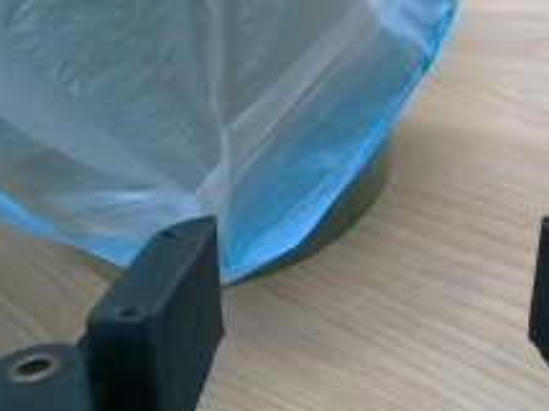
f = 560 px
Pixel (511, 123) lies at roughly 267 mm from the camera.
The depth of pixel (128, 213) is 165 mm.
As for pixel (146, 279) and pixel (407, 179), the farther away is pixel (407, 179).
The camera is separated from pixel (486, 266) by 197 mm.
Comparing pixel (514, 90) and pixel (476, 11), the smaller distance from the camera belongs to pixel (514, 90).
